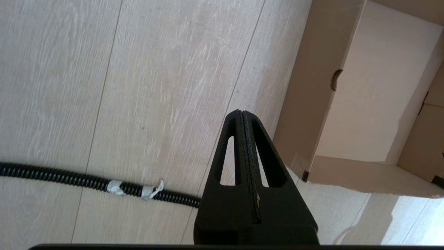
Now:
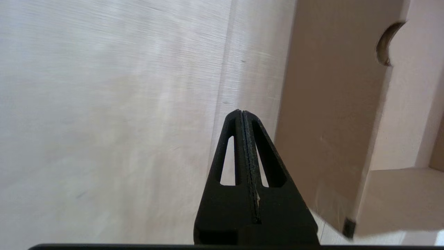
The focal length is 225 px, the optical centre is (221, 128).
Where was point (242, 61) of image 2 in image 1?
[253, 67]
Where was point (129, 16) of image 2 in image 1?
[191, 31]
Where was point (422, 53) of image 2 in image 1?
[387, 84]
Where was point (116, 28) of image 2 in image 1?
[183, 37]
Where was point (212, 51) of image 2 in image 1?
[235, 58]
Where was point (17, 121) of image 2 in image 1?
[122, 78]
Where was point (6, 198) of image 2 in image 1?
[107, 120]
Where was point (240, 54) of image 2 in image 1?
[253, 63]
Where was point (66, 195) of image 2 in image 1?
[136, 126]
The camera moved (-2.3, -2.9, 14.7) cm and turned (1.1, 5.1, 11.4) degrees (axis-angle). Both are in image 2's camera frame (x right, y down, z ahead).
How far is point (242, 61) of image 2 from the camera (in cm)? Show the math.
In image 1: (253, 67)
Lens distortion: small
With the camera's turn undone = (253, 67) rotated by (-1.1, -5.1, -11.4) degrees = (221, 69)
Disparity in x = 221 − 242 = -21 px
Pixels from centre = 221 − 221 = 0 px
Depth = (focal length × move right − pixels from centre × move ahead) ÷ disparity = (225 × (-2.3) − 0 × 14.7) ÷ (-21) = (-517.5 − 0) ÷ (-21) = -517.5 ÷ (-21) = 24.6 cm
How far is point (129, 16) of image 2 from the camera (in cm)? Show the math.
In image 1: (191, 31)
Lens distortion: small
With the camera's turn undone = (191, 31) rotated by (-1.1, -5.1, -11.4) degrees = (152, 44)
Disparity in y = 44 − 16 = 28 px
Pixels from centre = 44 − 128 = -84 px
Depth = (focal length × move down − pixels from centre × move ahead) ÷ disparity = (225 × (-2.9) − (-84) × 14.7) ÷ 28 = (-652.5 − (-1234.8)) ÷ 28 = 582.3 ÷ 28 = 20.8 cm
